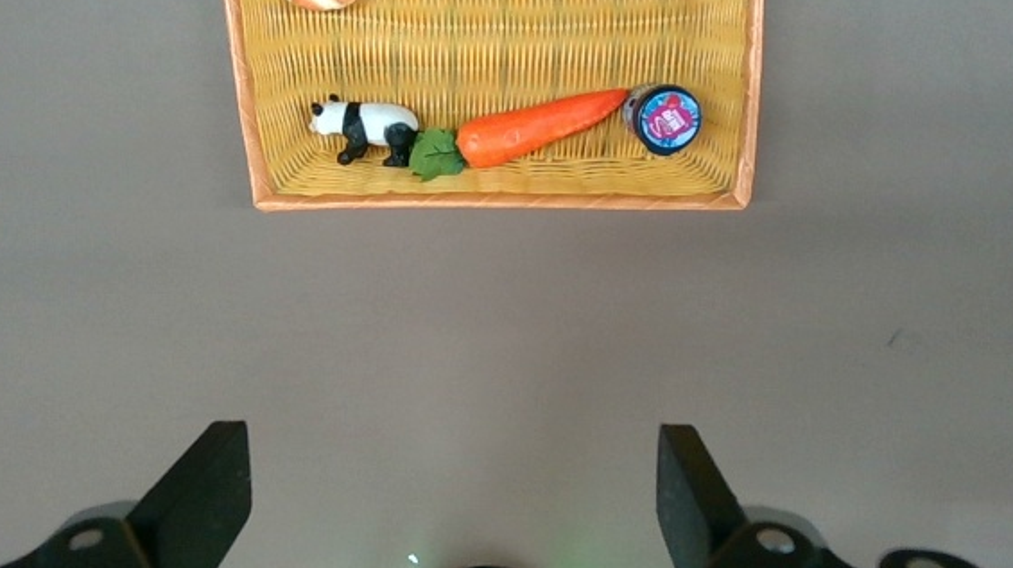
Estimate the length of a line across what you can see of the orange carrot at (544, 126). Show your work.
Real size ≈ 13.3 cm
Opposite edges: (459, 148), (618, 109)
Apparent size = √((618 − 459)² + (148 − 109)²) = 164 px
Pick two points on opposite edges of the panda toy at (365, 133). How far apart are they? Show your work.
Real size ≈ 8.7 cm
Opposite edges: (311, 125), (412, 141)
Apparent size = √((412 − 311)² + (141 − 125)²) = 102 px
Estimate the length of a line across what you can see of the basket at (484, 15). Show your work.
Real size ≈ 39.7 cm
Opposite edges: (226, 11), (761, 11)
Apparent size = 761 − 226 = 535 px
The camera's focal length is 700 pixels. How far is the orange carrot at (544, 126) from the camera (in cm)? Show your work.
Distance = focal length × real size ÷ apparent size = 700 × 13.3 ÷ 164 = 56.8 cm
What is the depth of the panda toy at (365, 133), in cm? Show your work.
Distance = focal length × real size ÷ apparent size = 700 × 8.7 ÷ 102 = 59.7 cm
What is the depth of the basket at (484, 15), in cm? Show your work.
Distance = focal length × real size ÷ apparent size = 700 × 39.7 ÷ 535 = 51.9 cm
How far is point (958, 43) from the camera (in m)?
0.568
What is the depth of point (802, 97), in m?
0.583
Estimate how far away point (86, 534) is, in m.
0.105
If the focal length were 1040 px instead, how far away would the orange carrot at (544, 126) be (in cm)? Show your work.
Distance = focal length × real size ÷ apparent size = 1040 × 13.3 ÷ 164 = 84.3 cm
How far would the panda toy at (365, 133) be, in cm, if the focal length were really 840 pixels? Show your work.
Distance = focal length × real size ÷ apparent size = 840 × 8.7 ÷ 102 = 71.6 cm
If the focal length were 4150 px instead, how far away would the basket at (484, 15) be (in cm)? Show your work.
Distance = focal length × real size ÷ apparent size = 4150 × 39.7 ÷ 535 = 308.0 cm
